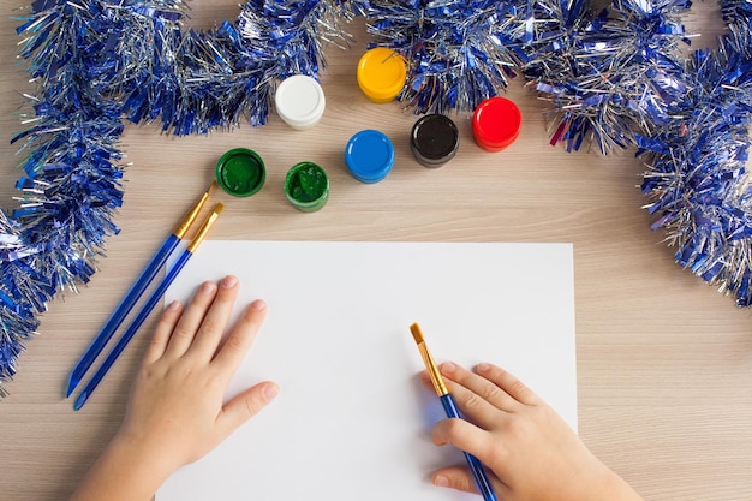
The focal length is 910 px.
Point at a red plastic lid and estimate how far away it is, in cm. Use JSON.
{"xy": [496, 123], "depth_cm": 63.7}
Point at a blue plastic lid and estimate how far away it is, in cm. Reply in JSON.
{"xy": [369, 155], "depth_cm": 63.7}
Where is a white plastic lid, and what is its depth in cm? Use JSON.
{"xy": [299, 101], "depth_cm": 63.6}
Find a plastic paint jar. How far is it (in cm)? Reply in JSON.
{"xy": [381, 75], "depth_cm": 63.9}
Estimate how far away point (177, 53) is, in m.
0.64
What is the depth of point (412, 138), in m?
0.63
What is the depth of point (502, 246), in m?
0.65
